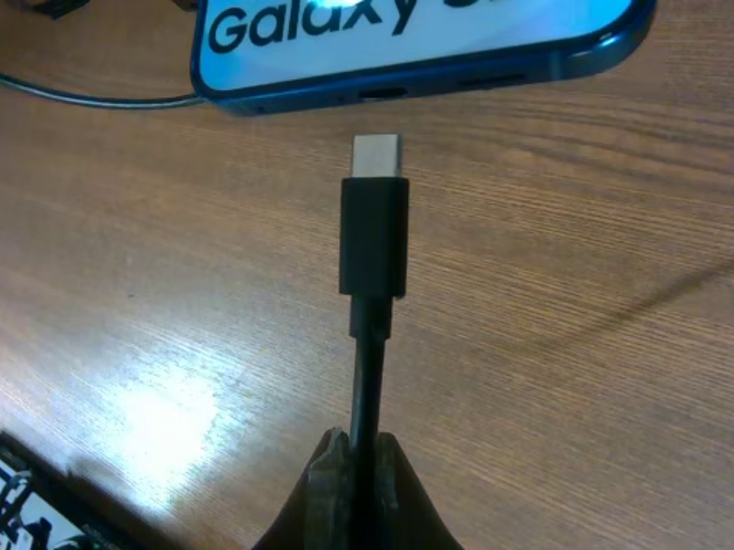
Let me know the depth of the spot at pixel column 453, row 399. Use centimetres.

27.6

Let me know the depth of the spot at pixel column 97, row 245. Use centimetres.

42.6

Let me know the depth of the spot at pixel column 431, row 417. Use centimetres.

28.0

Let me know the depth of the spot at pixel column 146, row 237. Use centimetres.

40.0

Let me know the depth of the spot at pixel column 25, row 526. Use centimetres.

38.8

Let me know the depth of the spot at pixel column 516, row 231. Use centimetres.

27.1

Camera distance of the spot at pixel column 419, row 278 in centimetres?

29.3

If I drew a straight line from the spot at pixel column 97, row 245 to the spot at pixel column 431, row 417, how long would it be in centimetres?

32.4

